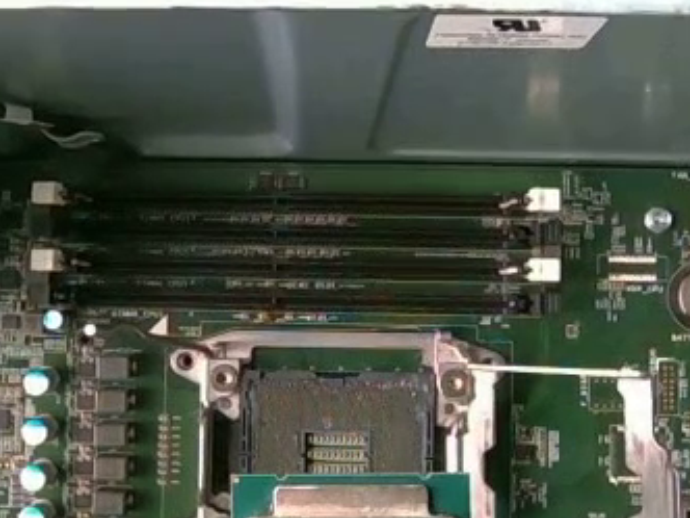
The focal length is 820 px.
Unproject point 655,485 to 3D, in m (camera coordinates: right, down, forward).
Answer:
(0.094, 0.069, 0.253)

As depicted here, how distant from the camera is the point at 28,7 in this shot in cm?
11.1

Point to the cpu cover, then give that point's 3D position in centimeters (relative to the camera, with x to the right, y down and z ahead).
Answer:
(641, 456), at (9.0, 6.0, 25.5)

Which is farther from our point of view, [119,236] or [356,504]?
[119,236]

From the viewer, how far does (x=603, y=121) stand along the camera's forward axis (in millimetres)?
213

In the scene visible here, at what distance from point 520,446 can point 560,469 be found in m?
0.014

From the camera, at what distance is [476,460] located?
0.243 m

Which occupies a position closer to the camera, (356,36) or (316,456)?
(356,36)

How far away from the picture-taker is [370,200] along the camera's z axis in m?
0.258

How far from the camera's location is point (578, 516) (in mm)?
254

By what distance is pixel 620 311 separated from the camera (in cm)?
26.0

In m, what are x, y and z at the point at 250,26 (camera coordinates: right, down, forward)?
(-0.018, -0.043, 0.151)

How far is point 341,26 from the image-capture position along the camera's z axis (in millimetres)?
149

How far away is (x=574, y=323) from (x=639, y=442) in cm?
4.1

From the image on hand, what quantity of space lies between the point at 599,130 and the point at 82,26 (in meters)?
0.135

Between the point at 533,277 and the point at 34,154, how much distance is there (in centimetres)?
15.7

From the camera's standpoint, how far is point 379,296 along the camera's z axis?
25.6 cm

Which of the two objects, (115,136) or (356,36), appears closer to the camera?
(356,36)
